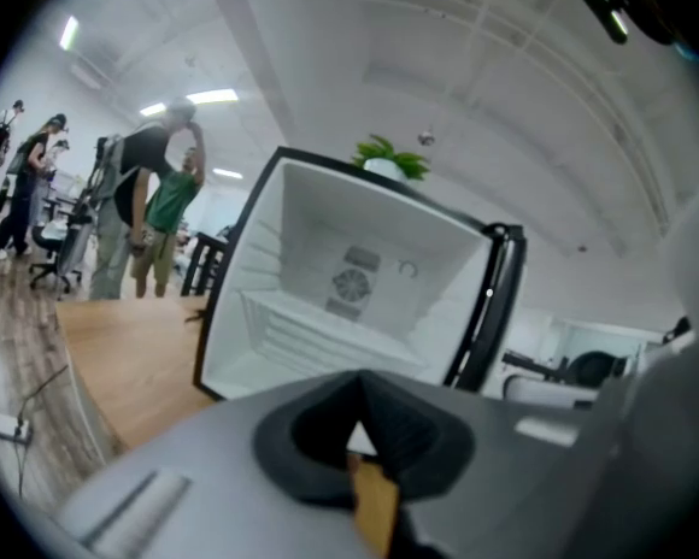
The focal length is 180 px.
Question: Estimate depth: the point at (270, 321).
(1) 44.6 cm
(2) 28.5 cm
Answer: (1)

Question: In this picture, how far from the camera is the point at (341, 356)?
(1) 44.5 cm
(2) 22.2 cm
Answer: (1)

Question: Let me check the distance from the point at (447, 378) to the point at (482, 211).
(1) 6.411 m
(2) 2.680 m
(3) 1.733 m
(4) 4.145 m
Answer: (4)

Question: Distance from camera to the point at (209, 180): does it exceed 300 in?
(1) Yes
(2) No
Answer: (2)

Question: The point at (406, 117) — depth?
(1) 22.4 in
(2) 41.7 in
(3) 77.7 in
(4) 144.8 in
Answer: (3)

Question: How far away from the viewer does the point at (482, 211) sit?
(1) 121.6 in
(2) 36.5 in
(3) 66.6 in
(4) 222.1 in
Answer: (1)

